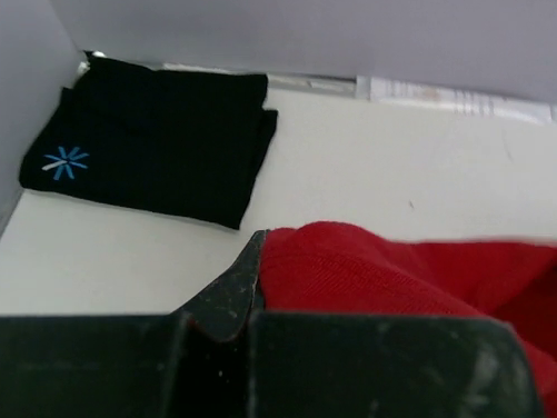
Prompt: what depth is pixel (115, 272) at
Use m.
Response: About 0.532 m from the camera.

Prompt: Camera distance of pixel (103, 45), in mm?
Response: 696 mm, roughly.

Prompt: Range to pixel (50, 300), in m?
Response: Somewhere near 0.518 m.

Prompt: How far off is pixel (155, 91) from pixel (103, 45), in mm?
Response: Just about 156 mm.

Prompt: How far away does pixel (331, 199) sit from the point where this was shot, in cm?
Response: Depth: 57.5 cm.

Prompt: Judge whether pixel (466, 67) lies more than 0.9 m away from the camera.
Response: No

